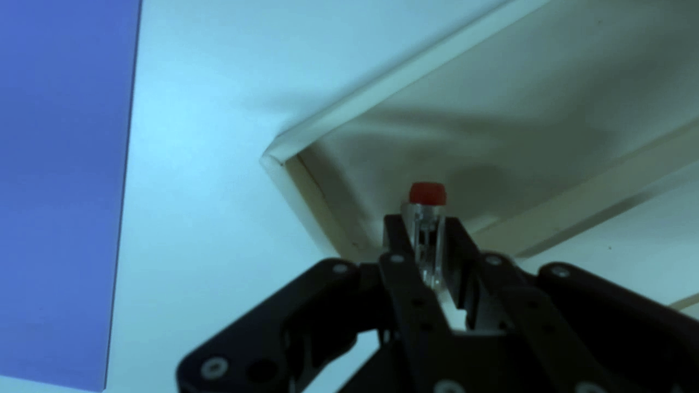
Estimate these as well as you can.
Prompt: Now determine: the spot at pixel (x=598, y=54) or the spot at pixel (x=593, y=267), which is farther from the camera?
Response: spot at pixel (x=593, y=267)

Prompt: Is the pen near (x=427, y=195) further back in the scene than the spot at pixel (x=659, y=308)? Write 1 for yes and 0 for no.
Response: 1

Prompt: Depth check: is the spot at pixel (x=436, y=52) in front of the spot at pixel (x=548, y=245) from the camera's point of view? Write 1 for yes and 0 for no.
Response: 1

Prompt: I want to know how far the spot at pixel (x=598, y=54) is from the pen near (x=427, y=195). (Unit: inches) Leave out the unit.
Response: 3.6

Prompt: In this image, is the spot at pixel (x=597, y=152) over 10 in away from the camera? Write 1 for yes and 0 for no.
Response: 0

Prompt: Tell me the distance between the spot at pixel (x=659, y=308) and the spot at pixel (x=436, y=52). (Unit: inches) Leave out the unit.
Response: 4.2

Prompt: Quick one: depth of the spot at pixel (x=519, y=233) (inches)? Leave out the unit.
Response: 7.3

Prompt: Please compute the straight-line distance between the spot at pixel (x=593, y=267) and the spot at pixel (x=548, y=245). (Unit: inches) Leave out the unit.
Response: 1.6

